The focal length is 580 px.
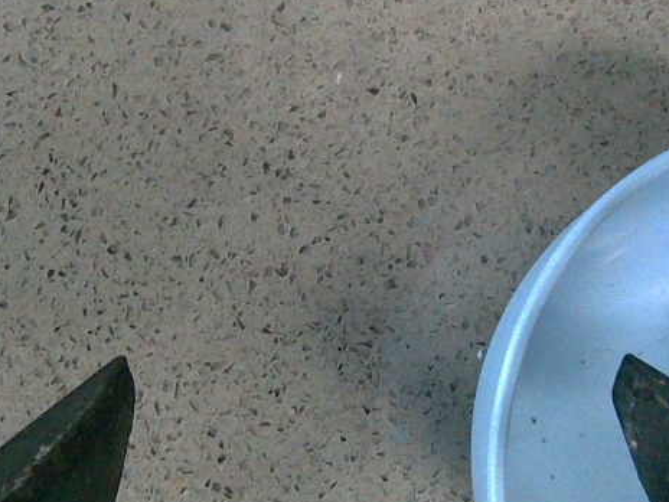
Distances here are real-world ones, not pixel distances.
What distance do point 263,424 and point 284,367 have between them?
1.5cm

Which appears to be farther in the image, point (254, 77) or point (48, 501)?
point (254, 77)

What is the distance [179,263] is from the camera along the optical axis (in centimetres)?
14.9

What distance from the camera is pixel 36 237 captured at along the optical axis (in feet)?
0.48

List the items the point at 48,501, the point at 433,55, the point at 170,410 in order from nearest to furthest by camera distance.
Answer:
the point at 48,501, the point at 170,410, the point at 433,55

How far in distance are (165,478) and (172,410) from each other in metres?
0.02

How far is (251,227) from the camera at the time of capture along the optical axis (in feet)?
0.50

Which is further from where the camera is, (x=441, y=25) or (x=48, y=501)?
(x=441, y=25)

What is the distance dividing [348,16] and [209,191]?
0.06 meters

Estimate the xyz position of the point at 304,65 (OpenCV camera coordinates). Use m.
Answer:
(-0.008, -0.052, 0.161)

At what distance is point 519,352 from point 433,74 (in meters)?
0.09

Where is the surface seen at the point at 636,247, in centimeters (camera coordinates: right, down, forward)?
(7.7, -0.1, 14.8)

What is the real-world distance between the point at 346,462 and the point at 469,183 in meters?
0.08

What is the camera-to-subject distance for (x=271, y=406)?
147 millimetres

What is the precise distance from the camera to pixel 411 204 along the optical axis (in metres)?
0.16

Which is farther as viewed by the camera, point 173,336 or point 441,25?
point 441,25

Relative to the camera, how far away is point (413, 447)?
149 millimetres

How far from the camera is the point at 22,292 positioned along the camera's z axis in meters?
0.14

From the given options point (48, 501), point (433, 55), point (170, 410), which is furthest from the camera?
point (433, 55)

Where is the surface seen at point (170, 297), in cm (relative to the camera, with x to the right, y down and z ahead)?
(-4.2, 1.2, 14.8)

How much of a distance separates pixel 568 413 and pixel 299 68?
0.12 metres

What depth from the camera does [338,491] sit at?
14.5 centimetres

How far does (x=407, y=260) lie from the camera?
0.16m
